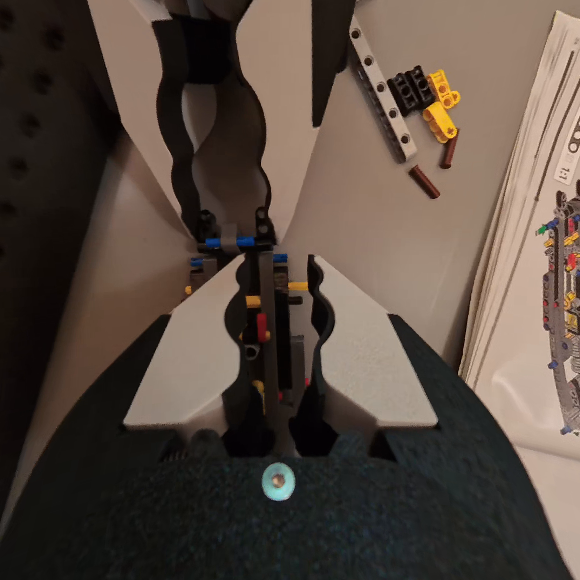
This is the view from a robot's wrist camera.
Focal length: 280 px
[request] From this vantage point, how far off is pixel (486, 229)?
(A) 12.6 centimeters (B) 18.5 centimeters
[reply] B
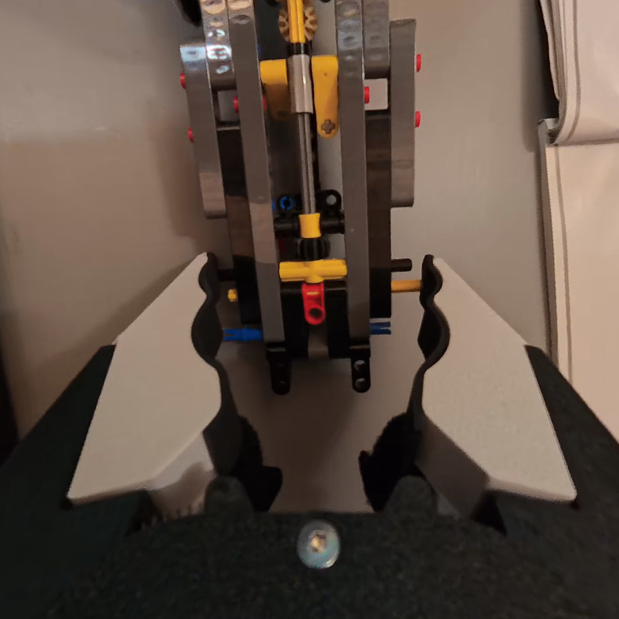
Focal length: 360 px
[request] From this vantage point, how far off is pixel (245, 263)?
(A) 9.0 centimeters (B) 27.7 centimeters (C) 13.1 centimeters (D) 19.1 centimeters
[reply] C
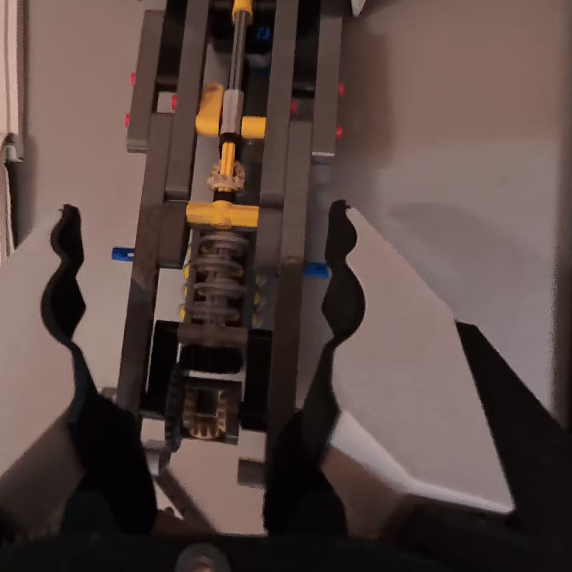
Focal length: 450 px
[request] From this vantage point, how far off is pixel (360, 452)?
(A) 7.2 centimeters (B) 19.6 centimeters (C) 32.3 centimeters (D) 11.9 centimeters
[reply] A
